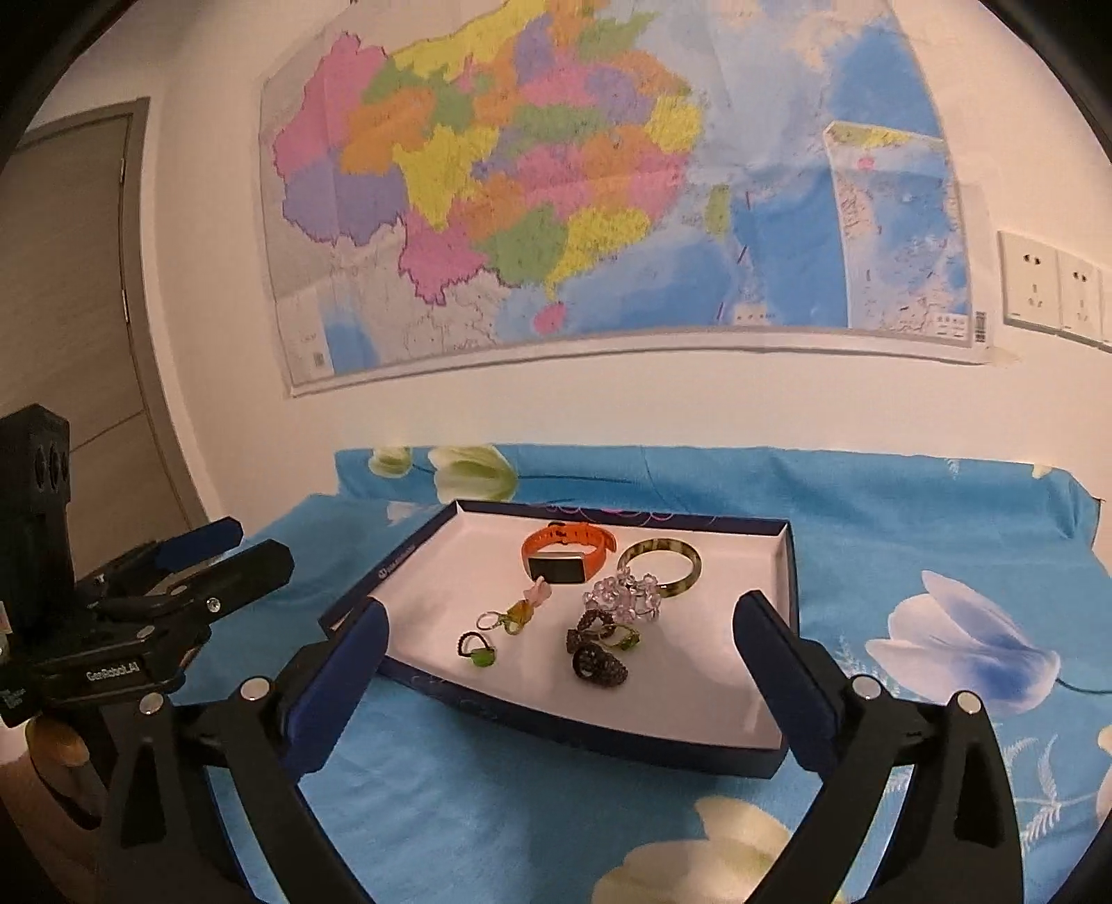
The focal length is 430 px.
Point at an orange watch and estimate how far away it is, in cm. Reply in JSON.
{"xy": [561, 566], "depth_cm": 30.1}
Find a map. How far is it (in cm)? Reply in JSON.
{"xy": [538, 177], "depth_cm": 32.5}
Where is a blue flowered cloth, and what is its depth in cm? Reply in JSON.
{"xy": [418, 786], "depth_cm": 17.1}
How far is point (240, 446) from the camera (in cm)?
79.9
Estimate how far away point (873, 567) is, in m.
0.245
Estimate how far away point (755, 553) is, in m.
0.293
